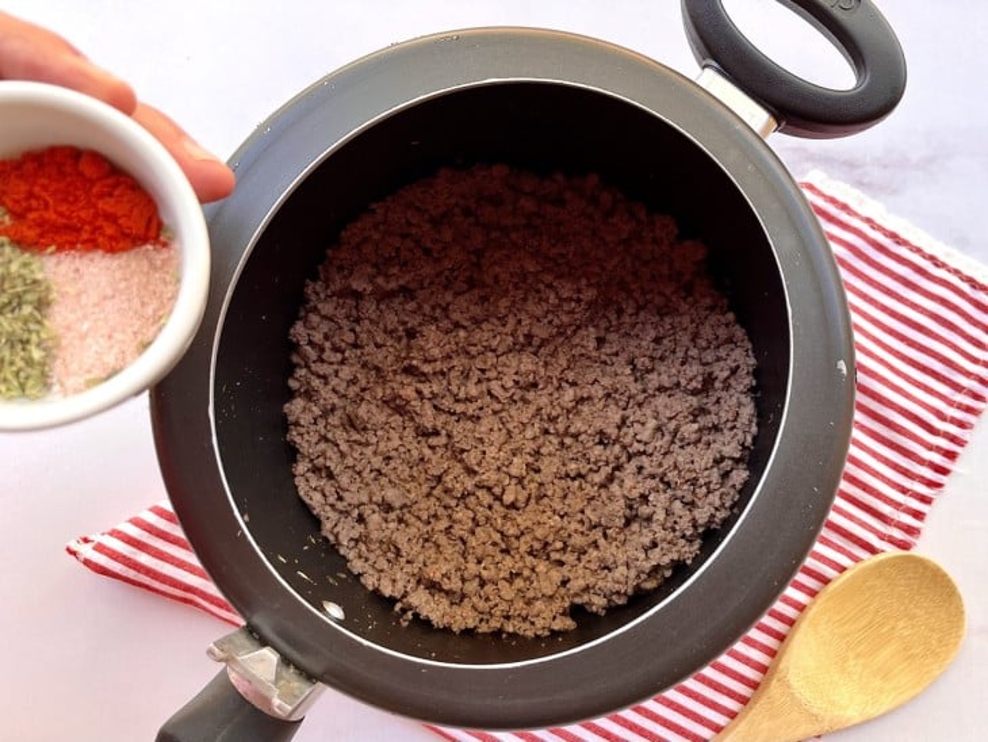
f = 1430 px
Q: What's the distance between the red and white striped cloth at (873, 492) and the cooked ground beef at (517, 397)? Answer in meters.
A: About 0.151 m apart.
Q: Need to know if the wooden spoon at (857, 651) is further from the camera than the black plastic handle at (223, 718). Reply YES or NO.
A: YES
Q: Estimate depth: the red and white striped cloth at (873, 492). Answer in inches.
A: Approximately 21.7 in.
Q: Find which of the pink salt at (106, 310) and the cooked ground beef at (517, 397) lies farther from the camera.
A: The cooked ground beef sits farther back.
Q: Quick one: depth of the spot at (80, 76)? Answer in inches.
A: About 16.5 in from the camera.
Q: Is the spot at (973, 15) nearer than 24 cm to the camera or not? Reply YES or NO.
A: NO
